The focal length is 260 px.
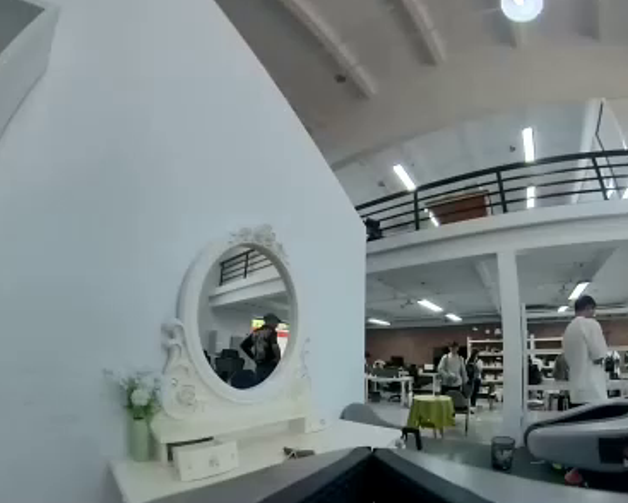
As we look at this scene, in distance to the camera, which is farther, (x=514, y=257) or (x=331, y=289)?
(x=514, y=257)

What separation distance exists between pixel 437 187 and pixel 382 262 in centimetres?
163.2

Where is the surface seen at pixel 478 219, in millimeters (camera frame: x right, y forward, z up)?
(2071, 2988, 510)

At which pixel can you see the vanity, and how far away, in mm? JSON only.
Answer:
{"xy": [228, 459], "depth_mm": 557}

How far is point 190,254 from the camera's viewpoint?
92.9 cm

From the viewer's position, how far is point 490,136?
4.194m

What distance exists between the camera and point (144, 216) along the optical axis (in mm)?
834

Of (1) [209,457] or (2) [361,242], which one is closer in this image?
(1) [209,457]

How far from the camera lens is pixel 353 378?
1.434 meters

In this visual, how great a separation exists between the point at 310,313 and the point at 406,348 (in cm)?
551.0

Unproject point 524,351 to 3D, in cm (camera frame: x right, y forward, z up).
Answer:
(228.5, 207.9, -98.9)

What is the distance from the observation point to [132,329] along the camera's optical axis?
2.381 ft

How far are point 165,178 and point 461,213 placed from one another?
12.167 ft

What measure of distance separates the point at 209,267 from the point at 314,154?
103.1 centimetres

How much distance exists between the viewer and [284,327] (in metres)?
1.176

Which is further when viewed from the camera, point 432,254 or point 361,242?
point 432,254

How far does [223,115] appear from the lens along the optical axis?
1.157 metres

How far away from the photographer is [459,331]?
5.430 meters
